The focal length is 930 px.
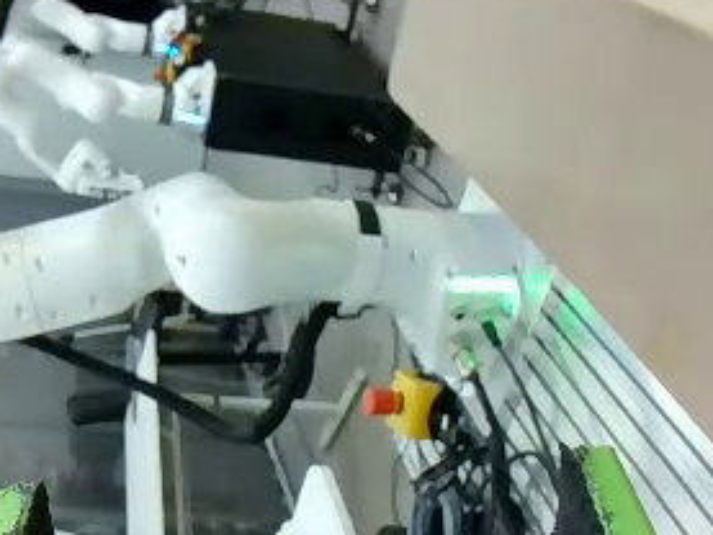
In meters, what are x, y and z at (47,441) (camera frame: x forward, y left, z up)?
(4.066, 1.397, -0.797)

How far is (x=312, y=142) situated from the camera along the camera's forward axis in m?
2.80

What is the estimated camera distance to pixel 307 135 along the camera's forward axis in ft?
9.13

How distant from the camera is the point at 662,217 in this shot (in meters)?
0.61

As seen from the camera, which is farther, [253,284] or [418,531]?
[418,531]

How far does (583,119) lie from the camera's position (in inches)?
27.79

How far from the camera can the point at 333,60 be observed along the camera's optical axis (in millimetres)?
3081

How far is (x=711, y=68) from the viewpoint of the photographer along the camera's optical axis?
1.860 feet

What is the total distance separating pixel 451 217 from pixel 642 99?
1.349 feet

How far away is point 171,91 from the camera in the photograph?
2.84m

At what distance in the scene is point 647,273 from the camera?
619 mm

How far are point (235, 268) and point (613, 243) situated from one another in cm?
37.3

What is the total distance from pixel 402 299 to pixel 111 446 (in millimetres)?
3473

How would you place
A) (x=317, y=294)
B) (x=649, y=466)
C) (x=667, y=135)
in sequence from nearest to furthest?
(x=667, y=135) < (x=649, y=466) < (x=317, y=294)

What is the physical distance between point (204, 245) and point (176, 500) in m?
2.20

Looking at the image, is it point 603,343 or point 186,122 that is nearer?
point 603,343

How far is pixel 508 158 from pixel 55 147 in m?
2.33

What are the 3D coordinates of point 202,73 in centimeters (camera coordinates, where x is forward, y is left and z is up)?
(267.0, 44.5, 56.7)

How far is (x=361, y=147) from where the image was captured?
2874 millimetres

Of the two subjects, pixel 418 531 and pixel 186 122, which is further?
pixel 186 122

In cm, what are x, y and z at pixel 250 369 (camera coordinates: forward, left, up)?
(394.8, 44.4, -43.2)

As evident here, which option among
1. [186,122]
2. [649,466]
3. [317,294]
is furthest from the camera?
[186,122]

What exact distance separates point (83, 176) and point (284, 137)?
64.6cm
